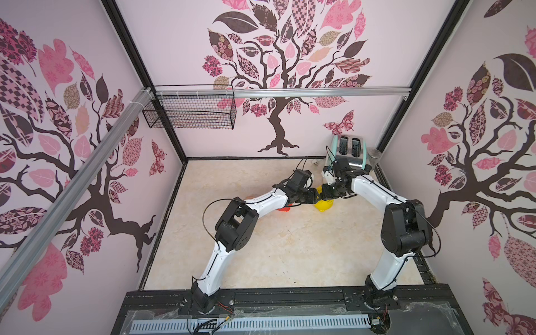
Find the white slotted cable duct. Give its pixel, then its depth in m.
(347, 322), 0.714 m
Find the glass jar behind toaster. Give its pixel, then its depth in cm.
(373, 156), 104.4 cm
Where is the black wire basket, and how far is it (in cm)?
(159, 111), 99.2 cm
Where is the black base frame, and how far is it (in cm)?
(437, 311), 73.5 cm
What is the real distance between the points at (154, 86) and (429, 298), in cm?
143.4
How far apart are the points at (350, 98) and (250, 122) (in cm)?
52.3
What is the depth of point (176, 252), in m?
0.871
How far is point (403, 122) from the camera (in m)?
1.054
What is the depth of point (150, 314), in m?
0.725
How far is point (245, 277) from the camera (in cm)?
81.2
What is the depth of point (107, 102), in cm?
69.1
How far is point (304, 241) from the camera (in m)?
0.910
